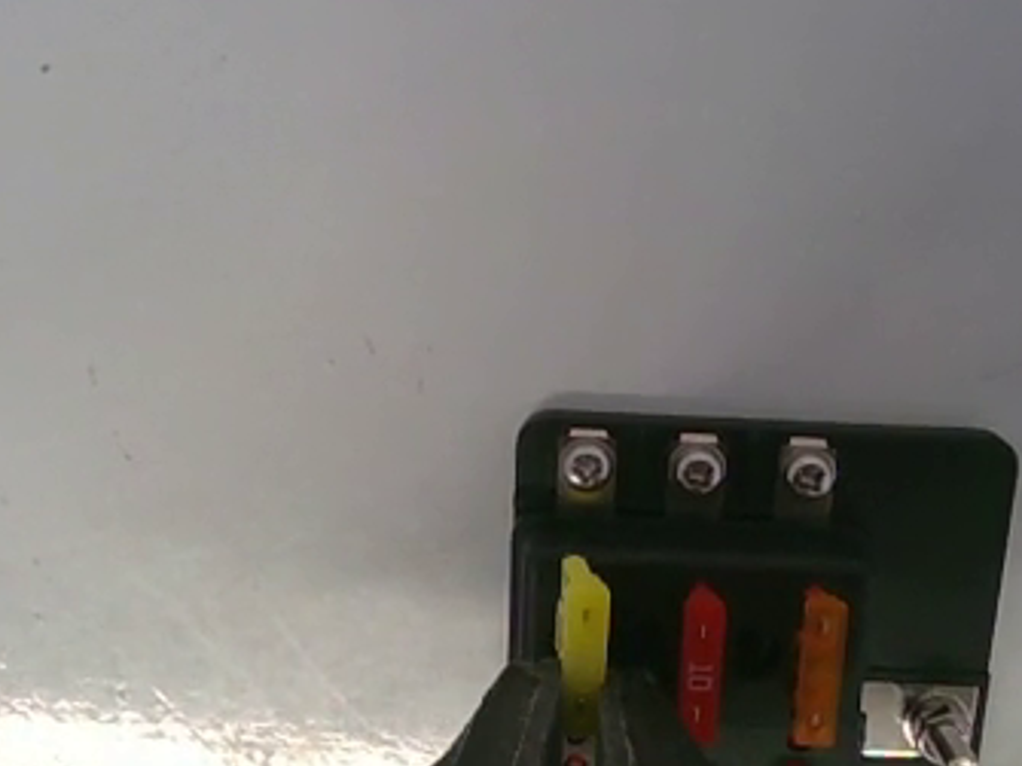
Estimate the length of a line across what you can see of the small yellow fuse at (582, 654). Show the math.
True span ~ 2.1 cm
Edge pixels: (582, 560), (582, 737)
Apparent span = 737 - 560 = 177 px
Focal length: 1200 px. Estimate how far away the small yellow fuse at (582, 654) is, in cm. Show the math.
Depth = focal length * true span / apparent span = 1200 * 2.1 / 177 = 14.2 cm
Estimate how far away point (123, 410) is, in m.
0.168
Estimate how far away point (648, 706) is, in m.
0.127
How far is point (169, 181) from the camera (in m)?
0.160
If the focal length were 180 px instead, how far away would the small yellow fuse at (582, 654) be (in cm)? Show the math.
Depth = focal length * true span / apparent span = 180 * 2.1 / 177 = 2.1 cm
